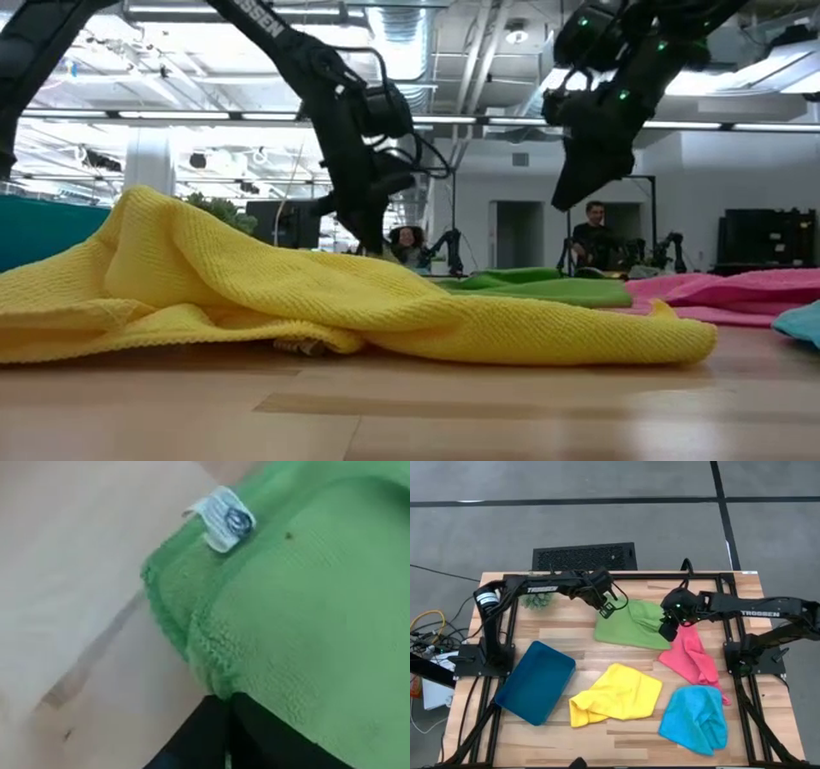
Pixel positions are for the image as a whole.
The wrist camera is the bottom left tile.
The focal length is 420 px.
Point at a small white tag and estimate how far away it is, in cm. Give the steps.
Location: (223, 519)
Edge pixels: (206, 531), (243, 503)
Size in pixels = sqrt((243 - 206)^2 + (531 - 503)^2) = 46 px
Real size: about 1.7 cm
Depth = focal length * real size / size in pixels = 420 * 1.7 / 46 = 15.5 cm
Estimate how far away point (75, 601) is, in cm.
16.6
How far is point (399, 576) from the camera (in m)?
0.17
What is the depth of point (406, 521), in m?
0.17
